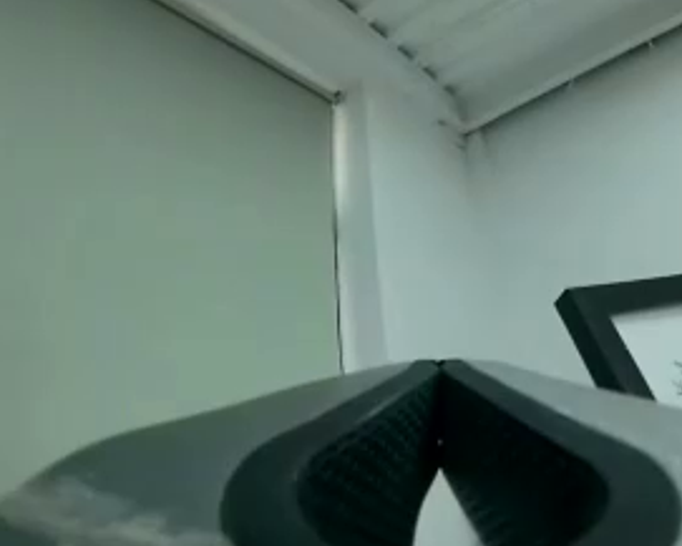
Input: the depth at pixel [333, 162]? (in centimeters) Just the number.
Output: 170.2
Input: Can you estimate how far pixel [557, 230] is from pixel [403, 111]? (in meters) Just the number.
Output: 1.061
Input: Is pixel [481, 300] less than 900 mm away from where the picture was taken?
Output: no
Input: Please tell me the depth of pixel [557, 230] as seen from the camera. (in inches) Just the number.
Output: 71.3
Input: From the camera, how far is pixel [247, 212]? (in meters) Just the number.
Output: 1.357
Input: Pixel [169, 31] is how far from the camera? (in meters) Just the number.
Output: 1.242
